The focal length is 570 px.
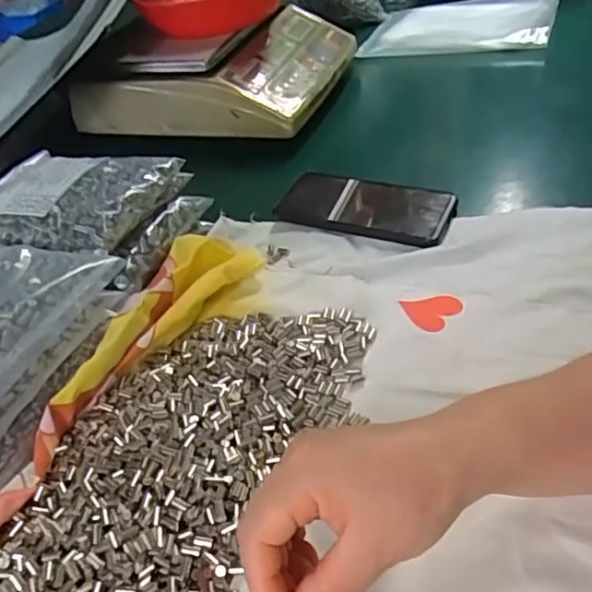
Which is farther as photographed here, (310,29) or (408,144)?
(310,29)

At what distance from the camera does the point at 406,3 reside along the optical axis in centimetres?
102.8

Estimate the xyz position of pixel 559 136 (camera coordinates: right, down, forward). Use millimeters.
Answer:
(274, -166, 606)

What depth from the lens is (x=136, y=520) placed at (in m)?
0.33

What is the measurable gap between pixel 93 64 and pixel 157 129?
10.3 cm

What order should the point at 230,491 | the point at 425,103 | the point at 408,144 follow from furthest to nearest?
the point at 425,103, the point at 408,144, the point at 230,491

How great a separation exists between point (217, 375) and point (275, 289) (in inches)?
4.33

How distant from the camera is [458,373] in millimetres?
395

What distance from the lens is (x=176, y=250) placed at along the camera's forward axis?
490mm

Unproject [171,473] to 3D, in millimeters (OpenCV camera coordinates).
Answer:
(-76, 109, 348)

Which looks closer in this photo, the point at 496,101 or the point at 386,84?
the point at 496,101

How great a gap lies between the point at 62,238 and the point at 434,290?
0.30m

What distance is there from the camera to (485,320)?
430 millimetres

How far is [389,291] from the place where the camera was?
467 mm

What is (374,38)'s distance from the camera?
0.89 metres

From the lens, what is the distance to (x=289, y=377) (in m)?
0.41

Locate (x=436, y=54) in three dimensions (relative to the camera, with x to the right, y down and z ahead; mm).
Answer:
(199, -341, 821)

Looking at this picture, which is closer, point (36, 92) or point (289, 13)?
point (36, 92)

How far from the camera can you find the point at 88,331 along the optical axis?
16.40 inches

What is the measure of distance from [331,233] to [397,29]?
0.51 metres

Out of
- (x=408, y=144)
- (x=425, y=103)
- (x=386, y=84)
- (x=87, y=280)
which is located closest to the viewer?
(x=87, y=280)

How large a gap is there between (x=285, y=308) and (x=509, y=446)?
24.9cm

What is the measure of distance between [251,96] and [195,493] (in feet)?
1.59
